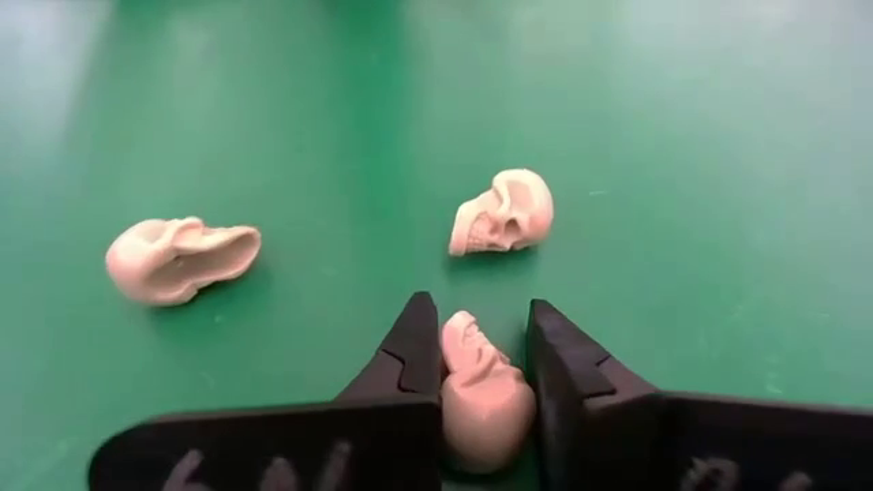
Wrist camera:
1. If the cream skull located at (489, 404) and the cream skull-shaped toy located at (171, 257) exchange spots in this image, where does the cream skull sit relative to the cream skull-shaped toy, left or right?
Left.
2. To guard the cream skull against a sideways collision with the cream skull-shaped toy, on which side of the cream skull should a bumper go, left or right?
Left.
3. If y counts upward from the bottom of the image, does min(y of the cream skull-shaped toy, y of the cream skull) equal the y of the cream skull-shaped toy?
No.
